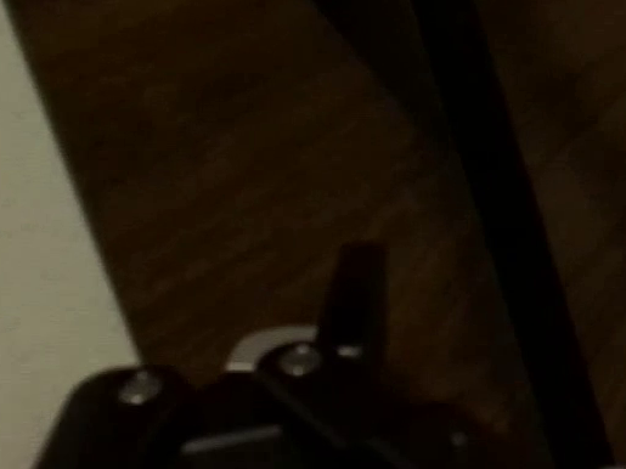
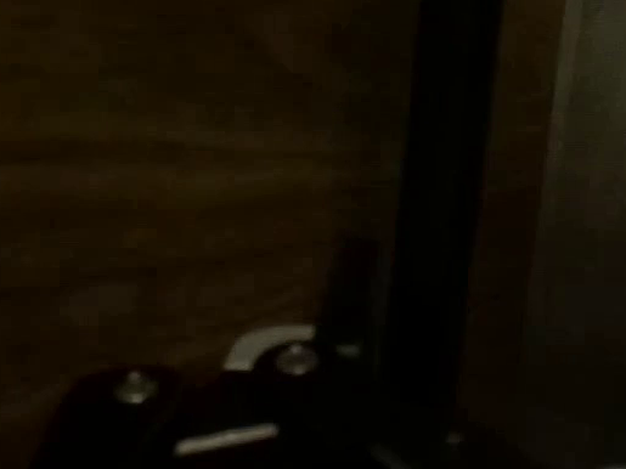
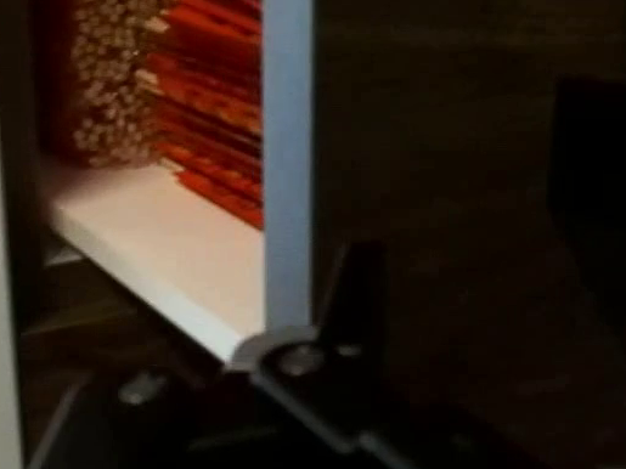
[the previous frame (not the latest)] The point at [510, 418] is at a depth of 90.5 centimetres.
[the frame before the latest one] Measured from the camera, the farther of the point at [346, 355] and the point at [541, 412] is the point at [541, 412].
